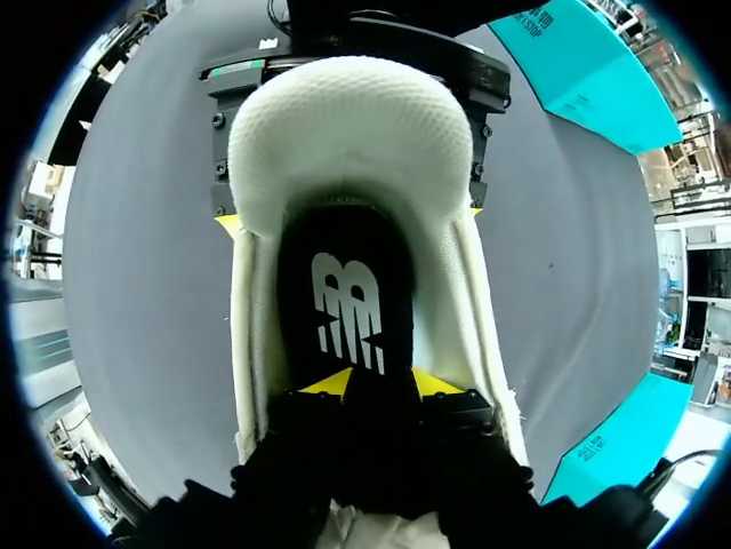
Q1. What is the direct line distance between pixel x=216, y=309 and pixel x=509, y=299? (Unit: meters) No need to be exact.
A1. approx 0.20 m

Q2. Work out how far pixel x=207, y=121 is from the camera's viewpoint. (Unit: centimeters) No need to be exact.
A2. I'd estimate 12 cm.

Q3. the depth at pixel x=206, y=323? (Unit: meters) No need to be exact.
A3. Close to 0.13 m.

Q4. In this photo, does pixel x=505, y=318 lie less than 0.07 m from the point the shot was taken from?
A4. No.

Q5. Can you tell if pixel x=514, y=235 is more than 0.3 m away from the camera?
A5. No.

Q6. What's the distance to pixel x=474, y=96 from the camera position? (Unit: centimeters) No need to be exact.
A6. I'd estimate 7 cm.

